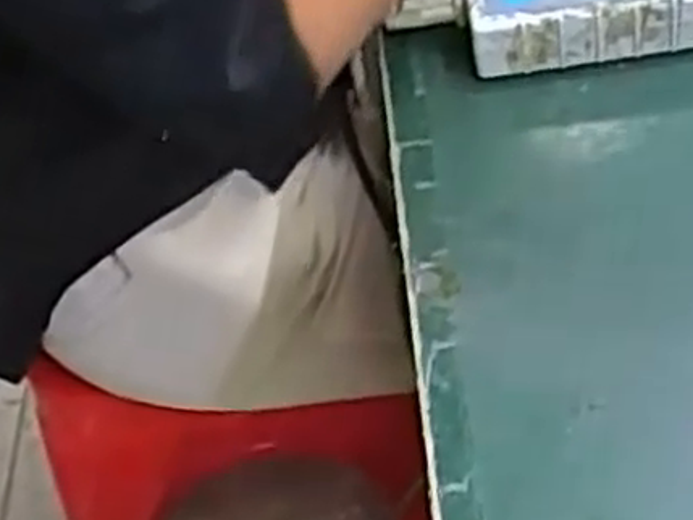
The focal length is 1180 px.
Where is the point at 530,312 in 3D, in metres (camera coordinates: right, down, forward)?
(0.065, 0.019, 0.413)

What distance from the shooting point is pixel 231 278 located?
2.205ft

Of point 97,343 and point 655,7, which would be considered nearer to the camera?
point 655,7

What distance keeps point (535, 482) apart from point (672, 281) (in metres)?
0.10

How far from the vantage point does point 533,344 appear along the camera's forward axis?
1.312ft

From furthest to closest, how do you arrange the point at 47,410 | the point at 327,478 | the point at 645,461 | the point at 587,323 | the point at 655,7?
the point at 327,478 → the point at 47,410 → the point at 655,7 → the point at 587,323 → the point at 645,461

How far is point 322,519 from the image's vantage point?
1197mm

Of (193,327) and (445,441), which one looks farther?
(193,327)

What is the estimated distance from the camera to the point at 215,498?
1222mm

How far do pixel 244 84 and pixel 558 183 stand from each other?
0.431 ft

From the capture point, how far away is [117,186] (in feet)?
2.27

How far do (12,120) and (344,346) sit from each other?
22.5 centimetres

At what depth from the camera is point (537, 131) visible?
0.48 meters

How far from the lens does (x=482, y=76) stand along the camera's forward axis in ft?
1.65

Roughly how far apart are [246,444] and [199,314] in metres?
0.16

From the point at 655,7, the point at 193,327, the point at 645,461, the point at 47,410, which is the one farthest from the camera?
the point at 47,410

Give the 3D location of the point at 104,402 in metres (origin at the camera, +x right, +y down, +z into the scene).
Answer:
(-0.155, 0.092, 0.790)

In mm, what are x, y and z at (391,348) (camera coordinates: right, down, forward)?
(27, 52, 699)

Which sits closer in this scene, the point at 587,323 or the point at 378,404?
the point at 587,323

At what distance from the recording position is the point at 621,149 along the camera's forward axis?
0.46 m

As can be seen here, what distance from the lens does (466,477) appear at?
0.37 m

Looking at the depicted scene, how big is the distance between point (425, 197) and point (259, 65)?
0.274 ft

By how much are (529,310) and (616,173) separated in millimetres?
77
